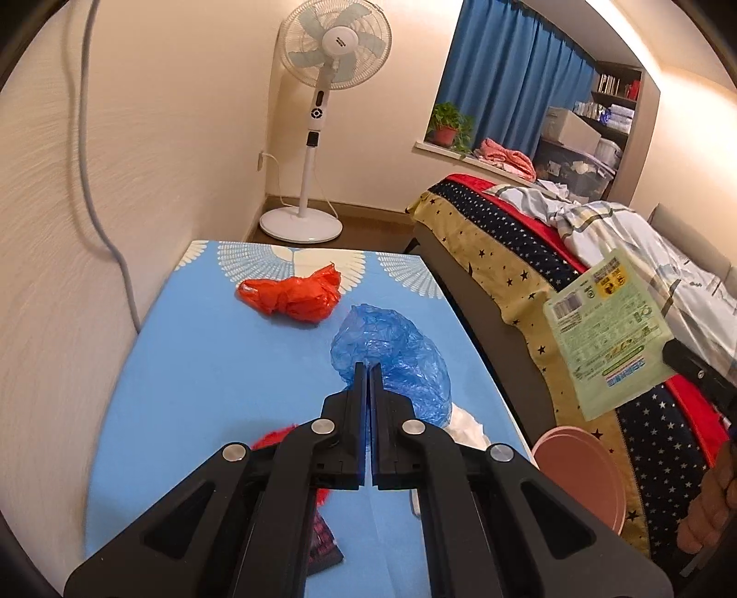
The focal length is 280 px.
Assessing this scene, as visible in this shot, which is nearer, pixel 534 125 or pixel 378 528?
pixel 378 528

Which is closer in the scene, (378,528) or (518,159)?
(378,528)

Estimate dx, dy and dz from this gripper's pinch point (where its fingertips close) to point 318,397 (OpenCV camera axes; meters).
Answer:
(-0.053, 0.068, 0.156)

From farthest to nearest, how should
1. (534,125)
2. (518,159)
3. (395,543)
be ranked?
(534,125)
(518,159)
(395,543)

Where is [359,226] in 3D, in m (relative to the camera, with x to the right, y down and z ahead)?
(-0.049, -0.387, 1.445)

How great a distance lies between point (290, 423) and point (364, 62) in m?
1.189

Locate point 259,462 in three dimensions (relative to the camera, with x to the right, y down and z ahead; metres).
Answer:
(-0.031, 0.046, 0.067)

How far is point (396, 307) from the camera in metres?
0.436

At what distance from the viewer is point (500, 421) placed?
0.956 ft

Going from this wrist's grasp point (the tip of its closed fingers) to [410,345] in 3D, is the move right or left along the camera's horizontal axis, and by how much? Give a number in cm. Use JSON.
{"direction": "right", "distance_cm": 2.0}

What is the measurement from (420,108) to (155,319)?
1464 millimetres

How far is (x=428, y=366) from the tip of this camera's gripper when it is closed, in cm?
3.0

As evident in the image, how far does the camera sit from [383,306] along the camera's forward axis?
0.430 metres

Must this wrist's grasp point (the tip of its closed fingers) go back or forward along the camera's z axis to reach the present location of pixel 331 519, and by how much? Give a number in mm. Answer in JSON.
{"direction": "forward", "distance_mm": 56}

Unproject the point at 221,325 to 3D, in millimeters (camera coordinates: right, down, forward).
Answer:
(-186, 32, 324)

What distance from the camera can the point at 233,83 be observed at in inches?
17.17

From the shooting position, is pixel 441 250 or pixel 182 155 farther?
pixel 441 250

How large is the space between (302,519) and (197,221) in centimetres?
56.3

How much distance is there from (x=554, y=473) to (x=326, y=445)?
543mm

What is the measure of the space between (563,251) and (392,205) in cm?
114.7

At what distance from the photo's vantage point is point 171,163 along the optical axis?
0.296 meters

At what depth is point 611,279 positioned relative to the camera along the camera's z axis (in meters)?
0.172

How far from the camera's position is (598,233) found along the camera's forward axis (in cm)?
50.9

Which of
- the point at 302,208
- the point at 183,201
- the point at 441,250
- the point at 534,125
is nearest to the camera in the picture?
the point at 183,201

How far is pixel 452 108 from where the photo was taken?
140.4cm

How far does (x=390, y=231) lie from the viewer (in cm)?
149.3

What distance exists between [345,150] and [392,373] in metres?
1.415
